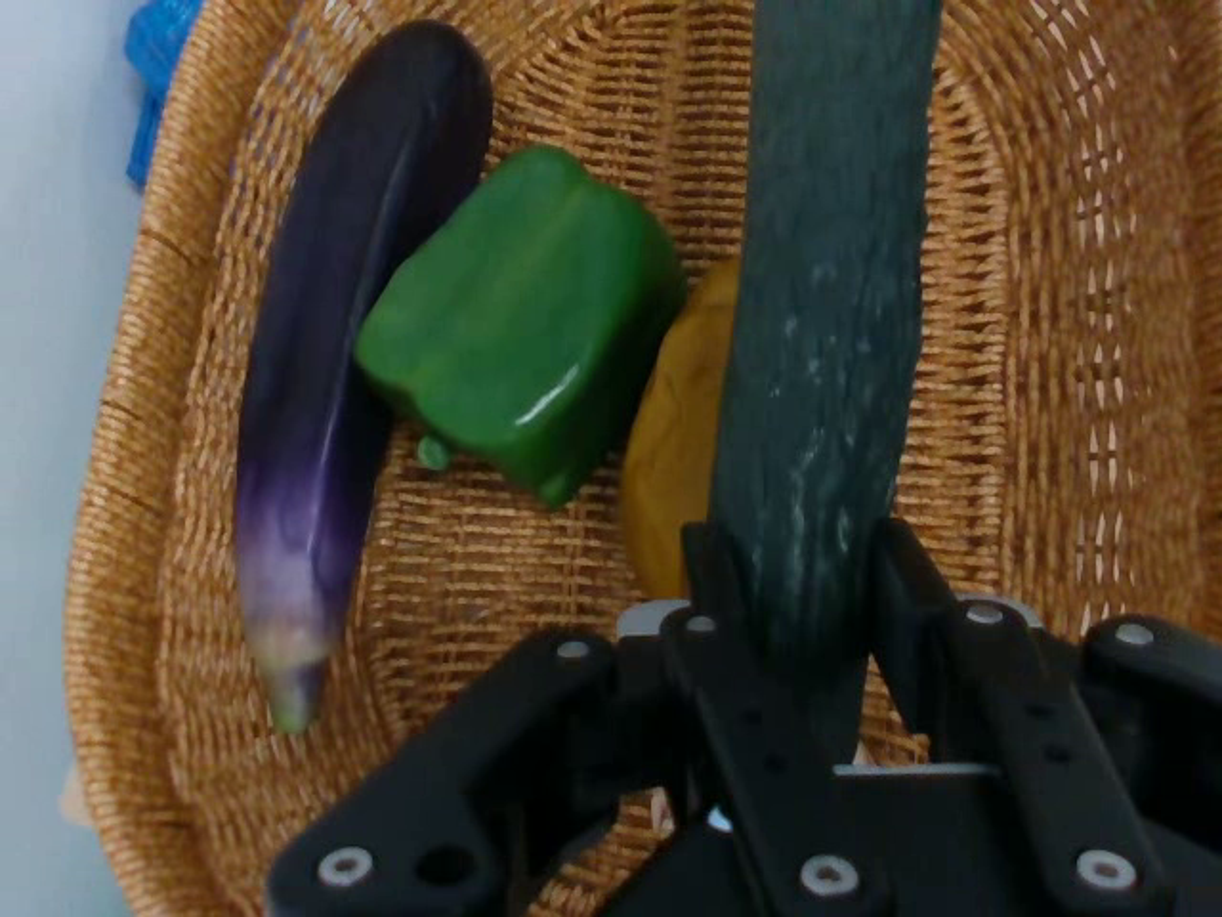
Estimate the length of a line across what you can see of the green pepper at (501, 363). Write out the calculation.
Actual size ~ 8.1 cm
Opposite edges: (421, 454), (642, 206)
Apparent size = sqrt((642 - 421)**2 + (454 - 206)**2) = 332 px
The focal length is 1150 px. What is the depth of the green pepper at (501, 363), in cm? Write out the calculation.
Distance = focal length * actual size / apparent size = 1150 * 8.1 / 332 = 28.1 cm
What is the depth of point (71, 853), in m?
0.342
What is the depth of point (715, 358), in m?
0.264
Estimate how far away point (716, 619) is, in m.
0.146
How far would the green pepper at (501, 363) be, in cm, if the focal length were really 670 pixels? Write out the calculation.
Distance = focal length * actual size / apparent size = 670 * 8.1 / 332 = 16.3 cm
